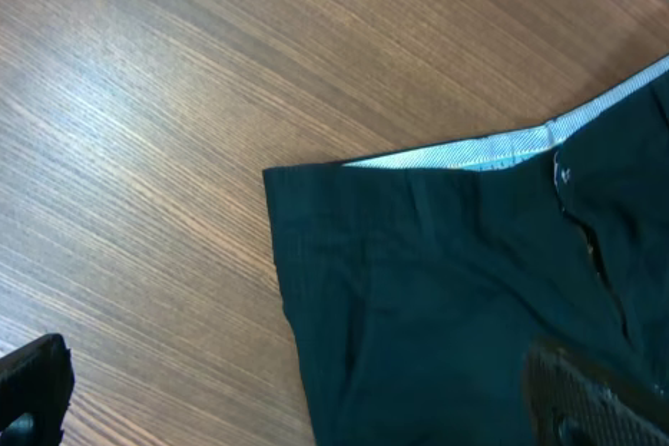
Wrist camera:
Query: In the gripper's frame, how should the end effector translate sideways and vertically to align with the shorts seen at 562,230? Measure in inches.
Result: Right by 8.0 in, down by 4.3 in.
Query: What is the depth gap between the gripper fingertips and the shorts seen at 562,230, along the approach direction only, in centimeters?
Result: 23.8 cm.
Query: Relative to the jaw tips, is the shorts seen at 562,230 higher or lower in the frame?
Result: Higher.
